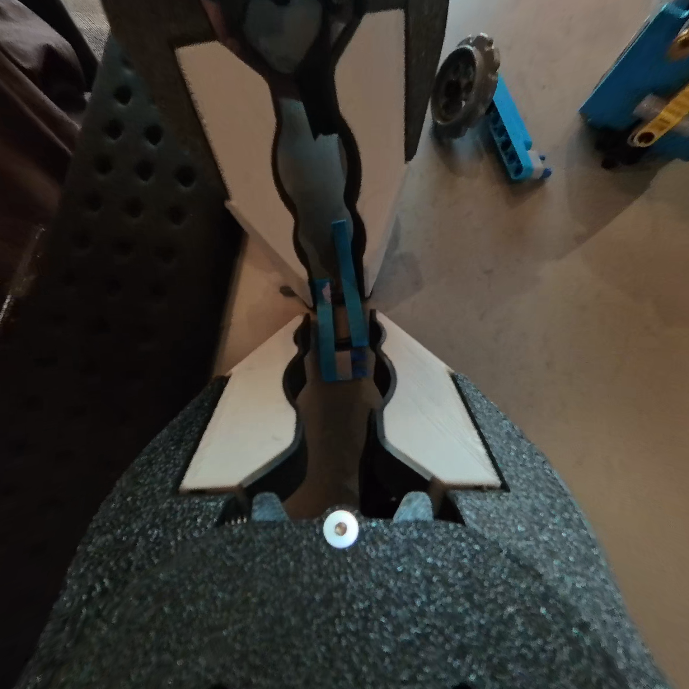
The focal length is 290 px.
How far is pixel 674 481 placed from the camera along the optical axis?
0.448 feet

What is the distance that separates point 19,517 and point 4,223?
150mm

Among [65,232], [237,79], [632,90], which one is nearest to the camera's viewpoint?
[237,79]

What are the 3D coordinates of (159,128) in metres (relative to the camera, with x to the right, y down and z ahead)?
(-0.102, -0.119, 0.159)

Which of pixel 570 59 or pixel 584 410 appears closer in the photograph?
pixel 584 410

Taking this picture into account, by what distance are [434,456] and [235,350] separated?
12.7 centimetres

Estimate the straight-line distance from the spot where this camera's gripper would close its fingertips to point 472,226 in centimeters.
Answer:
8.8

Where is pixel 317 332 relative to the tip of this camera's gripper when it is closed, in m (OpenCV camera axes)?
(-0.014, 0.009, 0.007)

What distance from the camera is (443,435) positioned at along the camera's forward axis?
7.3 cm

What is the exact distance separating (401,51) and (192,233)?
12.0 cm

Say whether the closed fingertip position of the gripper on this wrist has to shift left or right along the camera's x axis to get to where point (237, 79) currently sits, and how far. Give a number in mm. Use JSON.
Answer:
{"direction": "left", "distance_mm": 32}

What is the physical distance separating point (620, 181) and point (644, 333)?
0.08m

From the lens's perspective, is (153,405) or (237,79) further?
(153,405)

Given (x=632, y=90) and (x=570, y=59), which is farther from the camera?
(x=570, y=59)

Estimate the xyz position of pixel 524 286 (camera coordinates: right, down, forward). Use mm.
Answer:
(96, -31, 154)

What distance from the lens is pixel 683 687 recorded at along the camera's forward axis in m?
0.13

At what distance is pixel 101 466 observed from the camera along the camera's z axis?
139 millimetres

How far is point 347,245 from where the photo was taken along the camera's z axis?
6.15 inches

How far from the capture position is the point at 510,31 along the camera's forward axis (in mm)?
172

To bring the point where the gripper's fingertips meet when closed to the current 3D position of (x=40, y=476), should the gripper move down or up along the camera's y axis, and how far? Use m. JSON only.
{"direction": "down", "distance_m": 0.079}

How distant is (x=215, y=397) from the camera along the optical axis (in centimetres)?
8.4

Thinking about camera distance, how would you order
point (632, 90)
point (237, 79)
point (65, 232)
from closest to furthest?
point (237, 79) < point (632, 90) < point (65, 232)

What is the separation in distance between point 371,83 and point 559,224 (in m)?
0.12

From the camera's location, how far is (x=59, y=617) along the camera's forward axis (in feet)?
0.15

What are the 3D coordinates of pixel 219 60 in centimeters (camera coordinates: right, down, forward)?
(-3.7, -8.4, 8.5)

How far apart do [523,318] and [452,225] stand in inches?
2.50

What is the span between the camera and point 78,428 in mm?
141
